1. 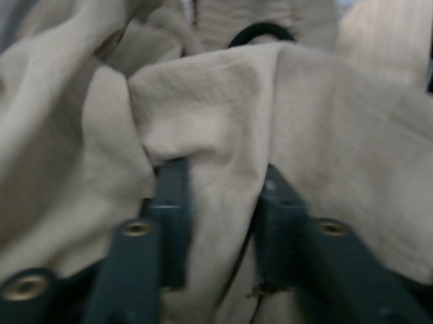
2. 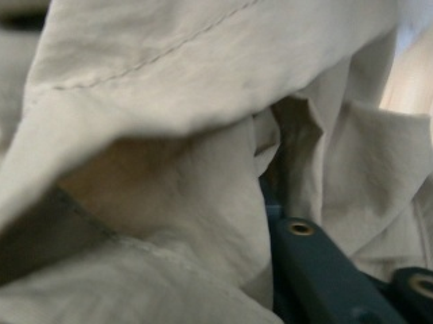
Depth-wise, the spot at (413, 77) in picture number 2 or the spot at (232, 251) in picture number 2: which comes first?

I'd say the spot at (232, 251) in picture number 2.

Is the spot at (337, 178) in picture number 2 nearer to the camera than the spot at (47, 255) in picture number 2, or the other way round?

The spot at (47, 255) in picture number 2 is closer.

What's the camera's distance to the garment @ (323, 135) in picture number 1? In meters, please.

Somewhere near 0.127 meters.

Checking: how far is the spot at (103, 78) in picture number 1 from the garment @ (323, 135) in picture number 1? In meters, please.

Roughly 0.092 meters in a straight line.

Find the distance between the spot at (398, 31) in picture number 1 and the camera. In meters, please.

Somewhere near 0.280 meters.

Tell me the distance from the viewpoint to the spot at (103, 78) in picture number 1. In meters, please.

Approximately 0.106 meters.

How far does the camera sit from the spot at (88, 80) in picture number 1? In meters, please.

That's 0.110 meters.

